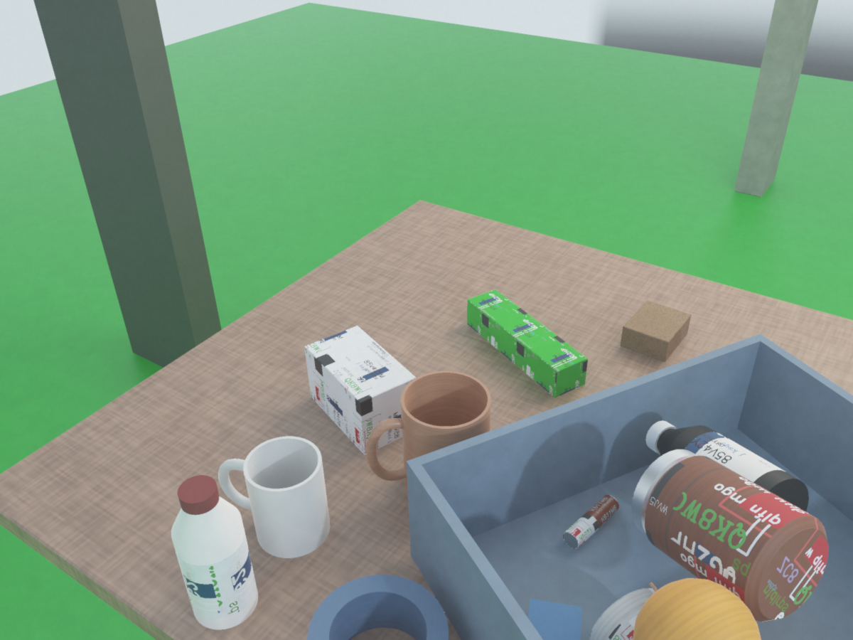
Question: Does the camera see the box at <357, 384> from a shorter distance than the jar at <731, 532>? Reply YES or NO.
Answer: NO

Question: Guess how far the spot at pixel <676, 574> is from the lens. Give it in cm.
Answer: 70.6 cm

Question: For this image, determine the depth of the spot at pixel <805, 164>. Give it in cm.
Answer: 343.3 cm

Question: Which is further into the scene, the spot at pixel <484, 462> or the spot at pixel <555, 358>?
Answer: the spot at pixel <555, 358>

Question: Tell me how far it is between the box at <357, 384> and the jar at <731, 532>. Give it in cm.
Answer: 41.0 cm

